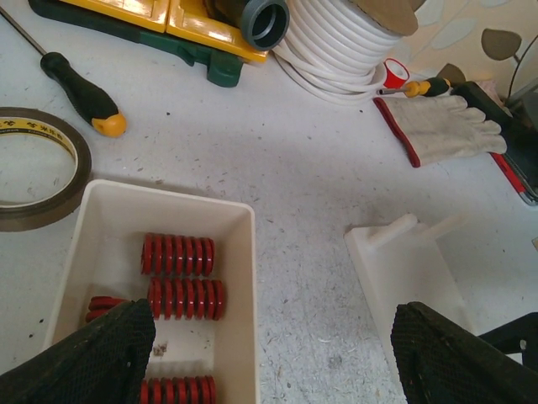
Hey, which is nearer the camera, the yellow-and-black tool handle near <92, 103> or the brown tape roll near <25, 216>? the brown tape roll
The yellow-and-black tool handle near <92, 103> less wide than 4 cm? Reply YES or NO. YES
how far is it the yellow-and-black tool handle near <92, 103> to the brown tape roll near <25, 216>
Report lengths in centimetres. 11 cm
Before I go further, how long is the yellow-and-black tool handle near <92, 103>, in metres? 0.10 m
